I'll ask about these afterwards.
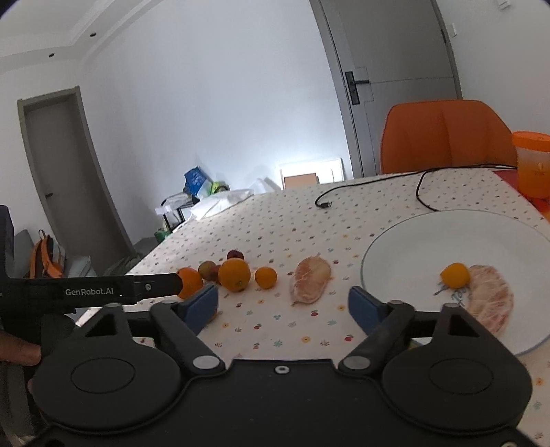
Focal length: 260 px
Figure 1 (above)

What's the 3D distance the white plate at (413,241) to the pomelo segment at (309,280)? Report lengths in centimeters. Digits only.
12

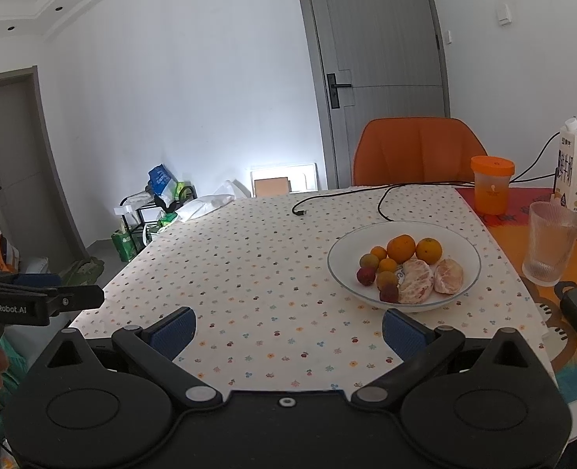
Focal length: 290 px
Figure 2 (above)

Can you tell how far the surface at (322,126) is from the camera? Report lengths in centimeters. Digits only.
180

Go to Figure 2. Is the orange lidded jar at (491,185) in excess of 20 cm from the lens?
yes

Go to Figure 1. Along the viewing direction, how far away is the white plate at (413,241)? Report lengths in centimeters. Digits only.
25

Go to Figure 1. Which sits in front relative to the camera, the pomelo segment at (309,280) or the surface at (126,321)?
surface at (126,321)

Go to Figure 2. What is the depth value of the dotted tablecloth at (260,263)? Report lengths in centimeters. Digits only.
47

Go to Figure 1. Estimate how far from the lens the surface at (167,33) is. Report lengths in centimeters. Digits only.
154

